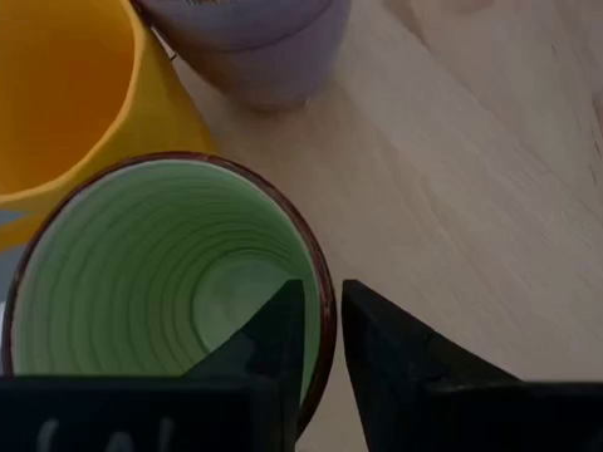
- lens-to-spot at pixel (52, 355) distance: 4.3 in
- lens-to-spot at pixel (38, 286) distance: 4.2 in
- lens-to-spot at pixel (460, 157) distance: 7.9 in
